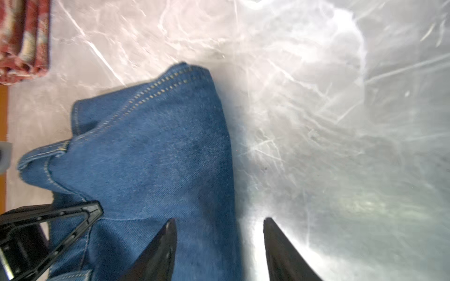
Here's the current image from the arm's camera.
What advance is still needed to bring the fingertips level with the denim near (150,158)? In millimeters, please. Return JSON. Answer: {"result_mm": 52}
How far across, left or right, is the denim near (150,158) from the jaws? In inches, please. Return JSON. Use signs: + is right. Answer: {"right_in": -2.3}
